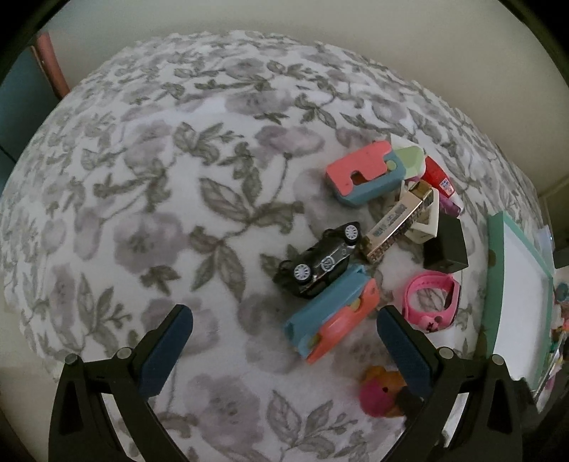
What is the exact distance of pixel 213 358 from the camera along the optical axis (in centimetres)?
14.0

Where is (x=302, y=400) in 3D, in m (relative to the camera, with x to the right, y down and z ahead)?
(0.014, 0.119, 0.136)

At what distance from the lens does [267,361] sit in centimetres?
14.4

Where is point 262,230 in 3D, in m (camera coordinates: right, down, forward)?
(-0.016, -0.011, 0.173)

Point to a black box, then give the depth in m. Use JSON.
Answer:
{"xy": [445, 245], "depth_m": 0.154}

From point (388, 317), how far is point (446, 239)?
11.9 cm

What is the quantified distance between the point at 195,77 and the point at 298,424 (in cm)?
42.5

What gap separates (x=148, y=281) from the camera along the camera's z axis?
0.15 meters

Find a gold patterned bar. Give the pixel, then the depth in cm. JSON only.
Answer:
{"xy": [398, 224], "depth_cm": 14.9}

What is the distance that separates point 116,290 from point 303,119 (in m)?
0.25

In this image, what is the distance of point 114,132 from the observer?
193mm

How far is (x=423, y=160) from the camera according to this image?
0.18m

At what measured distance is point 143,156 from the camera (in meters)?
0.18

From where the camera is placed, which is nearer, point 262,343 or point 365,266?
point 262,343

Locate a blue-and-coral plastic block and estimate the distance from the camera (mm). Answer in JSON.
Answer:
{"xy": [331, 320], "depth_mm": 129}

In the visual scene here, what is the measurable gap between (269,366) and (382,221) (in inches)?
5.48

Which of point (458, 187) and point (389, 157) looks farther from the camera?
point (458, 187)

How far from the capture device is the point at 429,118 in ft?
0.82

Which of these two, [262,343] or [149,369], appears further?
[262,343]

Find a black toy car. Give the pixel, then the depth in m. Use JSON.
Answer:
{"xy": [320, 263], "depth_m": 0.138}

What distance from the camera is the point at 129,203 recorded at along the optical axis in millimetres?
169
